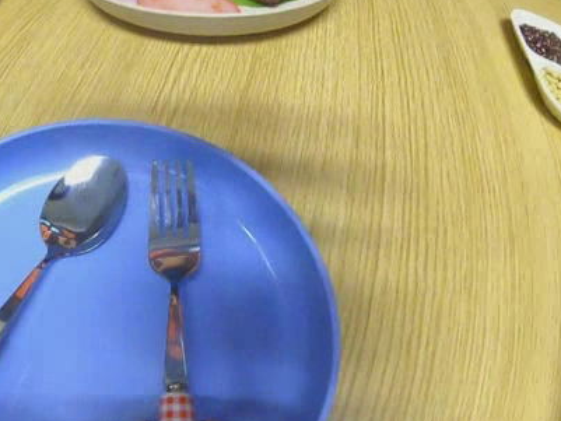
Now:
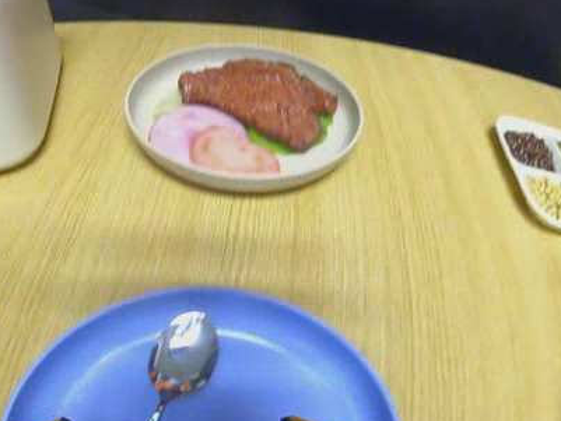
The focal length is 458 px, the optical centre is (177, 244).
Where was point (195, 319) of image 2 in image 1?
[103, 161]
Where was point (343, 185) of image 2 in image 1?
[316, 40]
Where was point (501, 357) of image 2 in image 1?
[494, 259]
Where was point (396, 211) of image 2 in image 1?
[378, 74]
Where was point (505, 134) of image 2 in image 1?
[521, 26]
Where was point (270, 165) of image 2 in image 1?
[229, 12]
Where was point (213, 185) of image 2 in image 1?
[159, 28]
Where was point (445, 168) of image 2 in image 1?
[445, 43]
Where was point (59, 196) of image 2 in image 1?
out of view
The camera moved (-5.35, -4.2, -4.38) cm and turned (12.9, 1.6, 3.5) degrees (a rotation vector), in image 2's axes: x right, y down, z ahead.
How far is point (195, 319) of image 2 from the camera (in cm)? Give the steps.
Match in image 1: (103, 161)
Lens distortion: too large to triangulate
Depth ≈ 25.1 cm
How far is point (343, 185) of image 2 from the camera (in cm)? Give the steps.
Match in image 1: (316, 40)
Lens distortion: too large to triangulate
Depth ≈ 34.1 cm
